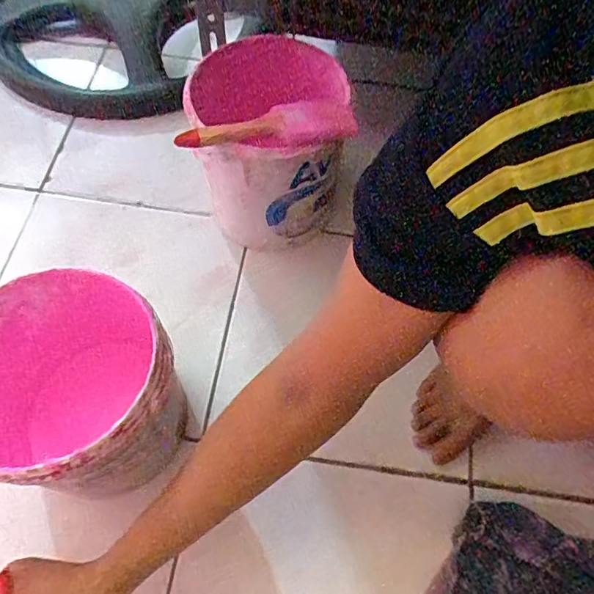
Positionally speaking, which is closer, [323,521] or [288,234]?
[323,521]

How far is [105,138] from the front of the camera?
0.761 metres

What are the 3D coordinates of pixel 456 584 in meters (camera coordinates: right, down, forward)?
(0.160, 0.289, 0.506)

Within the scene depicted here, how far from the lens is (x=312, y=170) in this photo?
1.837 ft

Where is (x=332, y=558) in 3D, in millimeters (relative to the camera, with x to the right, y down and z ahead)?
(37, 271, 522)

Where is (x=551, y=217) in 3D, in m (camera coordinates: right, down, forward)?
(0.099, -0.031, 0.196)

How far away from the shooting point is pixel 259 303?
63.1cm

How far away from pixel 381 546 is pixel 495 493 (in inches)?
5.53

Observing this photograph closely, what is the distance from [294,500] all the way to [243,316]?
0.219 meters

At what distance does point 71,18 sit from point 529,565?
3.149 ft

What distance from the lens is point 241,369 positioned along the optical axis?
62.0 cm

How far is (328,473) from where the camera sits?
0.550 metres

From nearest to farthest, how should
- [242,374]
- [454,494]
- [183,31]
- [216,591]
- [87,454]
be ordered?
[87,454]
[216,591]
[454,494]
[242,374]
[183,31]

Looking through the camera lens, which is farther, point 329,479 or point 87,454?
point 329,479

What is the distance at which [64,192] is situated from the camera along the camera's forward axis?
0.707 meters

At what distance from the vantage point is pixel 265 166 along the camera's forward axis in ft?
1.739

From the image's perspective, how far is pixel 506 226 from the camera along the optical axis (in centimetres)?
22.3

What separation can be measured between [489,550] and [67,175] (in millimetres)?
715

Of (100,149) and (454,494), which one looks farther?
(100,149)

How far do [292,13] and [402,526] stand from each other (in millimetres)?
552

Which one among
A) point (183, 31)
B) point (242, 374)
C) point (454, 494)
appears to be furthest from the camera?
point (183, 31)

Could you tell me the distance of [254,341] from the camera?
0.626 meters

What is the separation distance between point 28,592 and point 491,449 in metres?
0.462
